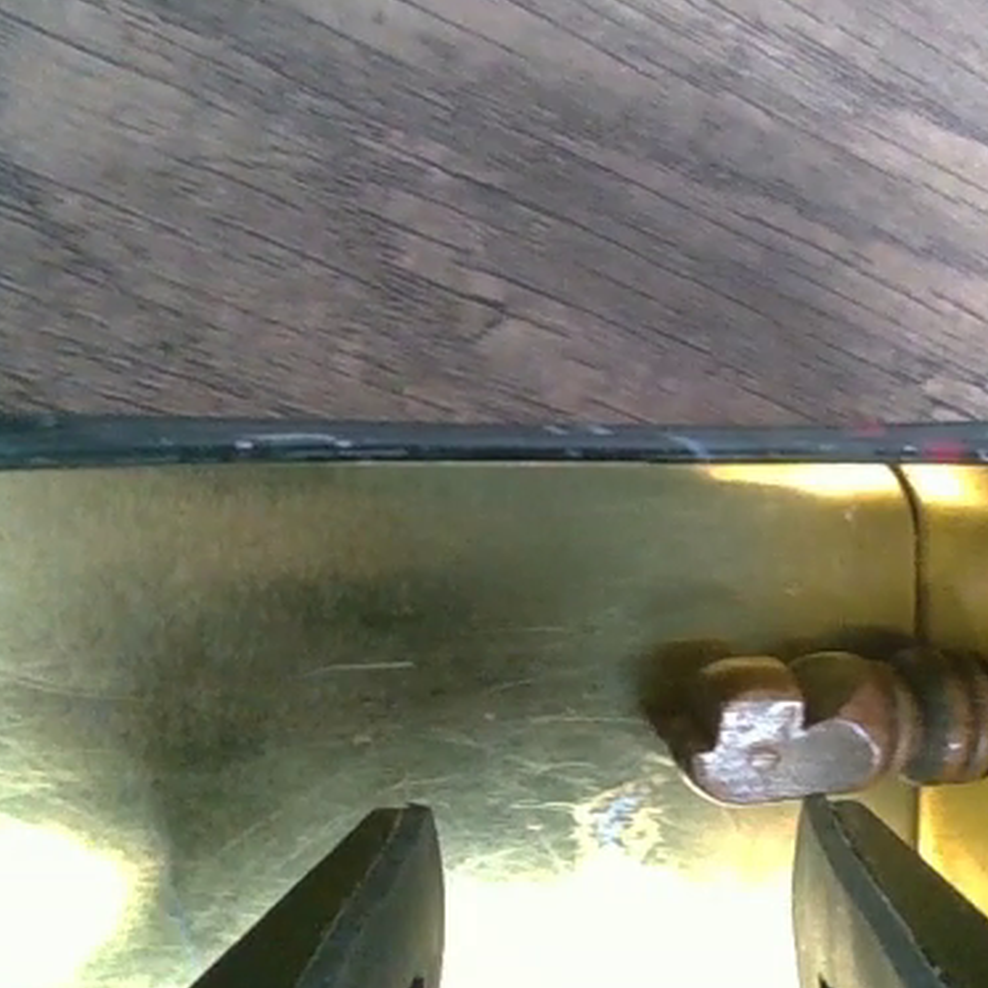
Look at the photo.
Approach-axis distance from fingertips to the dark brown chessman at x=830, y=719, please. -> Looks like 25 millimetres.
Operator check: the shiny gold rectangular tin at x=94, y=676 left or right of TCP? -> Left, that's it.
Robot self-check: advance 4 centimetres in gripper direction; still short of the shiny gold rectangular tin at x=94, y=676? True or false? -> False
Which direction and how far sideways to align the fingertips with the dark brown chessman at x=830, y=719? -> For the dark brown chessman at x=830, y=719: 24 millimetres right.
